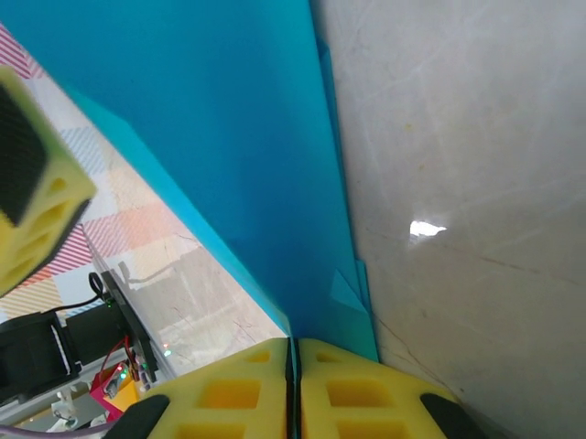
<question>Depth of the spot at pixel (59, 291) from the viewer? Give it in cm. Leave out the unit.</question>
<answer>69.9</answer>
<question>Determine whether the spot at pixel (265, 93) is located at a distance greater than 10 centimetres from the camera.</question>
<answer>No</answer>
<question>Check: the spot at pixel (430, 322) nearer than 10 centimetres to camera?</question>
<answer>Yes</answer>
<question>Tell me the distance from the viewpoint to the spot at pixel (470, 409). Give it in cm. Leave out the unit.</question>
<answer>6.0</answer>
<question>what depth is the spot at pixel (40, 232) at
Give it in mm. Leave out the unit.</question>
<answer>80</answer>
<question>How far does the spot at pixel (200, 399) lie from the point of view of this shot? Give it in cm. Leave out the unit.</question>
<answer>6.3</answer>
